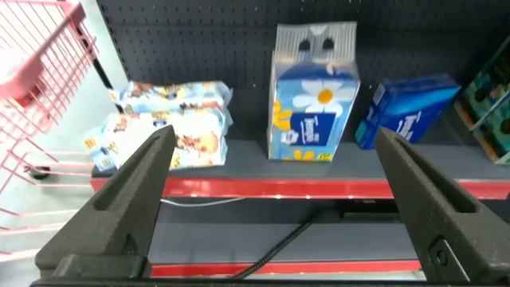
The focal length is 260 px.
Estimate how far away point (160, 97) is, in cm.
52.8
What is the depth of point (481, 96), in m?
0.614
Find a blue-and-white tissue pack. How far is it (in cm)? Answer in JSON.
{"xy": [314, 95], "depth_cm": 42.6}
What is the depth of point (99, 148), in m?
0.476
